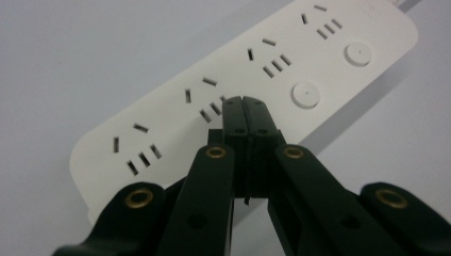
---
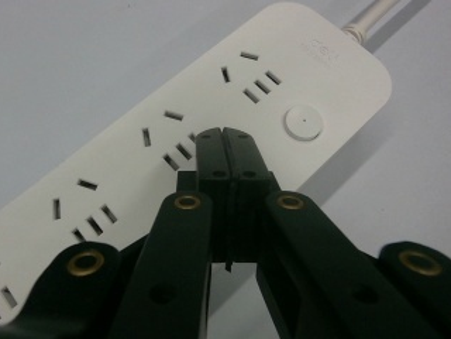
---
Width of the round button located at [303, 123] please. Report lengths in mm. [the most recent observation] About 14 millimeters, judging by the image.
